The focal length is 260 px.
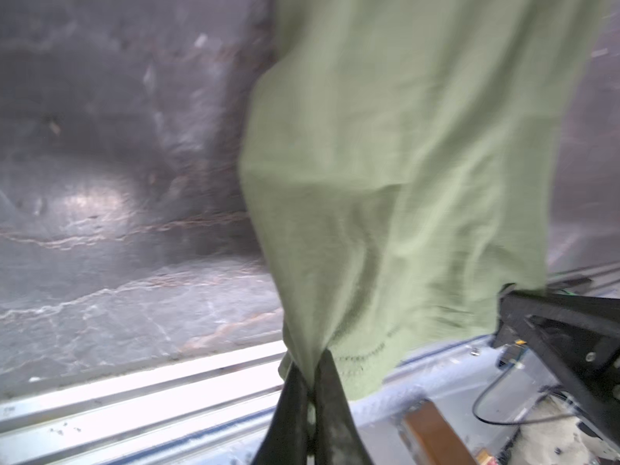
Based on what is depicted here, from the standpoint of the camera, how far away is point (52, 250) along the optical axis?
0.308ft

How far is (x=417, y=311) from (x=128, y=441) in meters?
0.190

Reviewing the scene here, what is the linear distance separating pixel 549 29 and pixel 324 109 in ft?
0.422

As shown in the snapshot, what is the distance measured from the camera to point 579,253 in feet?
1.016

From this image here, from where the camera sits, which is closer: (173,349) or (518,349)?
(173,349)

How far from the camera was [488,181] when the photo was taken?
0.518 feet

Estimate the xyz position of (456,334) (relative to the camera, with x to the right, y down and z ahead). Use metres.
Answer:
(0.126, 0.082, 0.225)

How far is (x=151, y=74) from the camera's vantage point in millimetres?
83

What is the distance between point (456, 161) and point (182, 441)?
8.64 inches

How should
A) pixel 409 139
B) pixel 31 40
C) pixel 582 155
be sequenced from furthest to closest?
pixel 582 155 > pixel 409 139 > pixel 31 40

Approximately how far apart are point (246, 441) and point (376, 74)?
227mm

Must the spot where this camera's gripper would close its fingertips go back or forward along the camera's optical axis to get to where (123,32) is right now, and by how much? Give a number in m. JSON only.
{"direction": "back", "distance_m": 0.020}

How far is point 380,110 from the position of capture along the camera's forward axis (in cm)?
10.8

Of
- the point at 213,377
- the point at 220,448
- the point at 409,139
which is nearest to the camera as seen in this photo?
the point at 409,139

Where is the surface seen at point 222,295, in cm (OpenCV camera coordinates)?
(-4.4, 2.9, 13.1)

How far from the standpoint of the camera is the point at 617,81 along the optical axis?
188mm

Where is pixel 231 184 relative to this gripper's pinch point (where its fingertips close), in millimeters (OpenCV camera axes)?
(-33, -66, 13)

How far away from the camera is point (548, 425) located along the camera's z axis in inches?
19.89

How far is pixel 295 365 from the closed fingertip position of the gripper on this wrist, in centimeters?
1.3

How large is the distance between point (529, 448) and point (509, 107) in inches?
26.63

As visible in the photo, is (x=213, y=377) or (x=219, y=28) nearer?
(x=219, y=28)

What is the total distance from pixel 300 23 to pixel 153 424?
19.7 cm

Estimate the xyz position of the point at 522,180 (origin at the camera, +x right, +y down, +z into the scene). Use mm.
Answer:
(146, -33, 175)

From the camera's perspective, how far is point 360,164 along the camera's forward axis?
0.382ft

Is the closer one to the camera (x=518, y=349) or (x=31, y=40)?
(x=31, y=40)

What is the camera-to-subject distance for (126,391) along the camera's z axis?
0.133 metres

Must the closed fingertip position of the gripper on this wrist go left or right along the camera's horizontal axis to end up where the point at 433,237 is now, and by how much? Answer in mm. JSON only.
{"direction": "right", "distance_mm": 74}
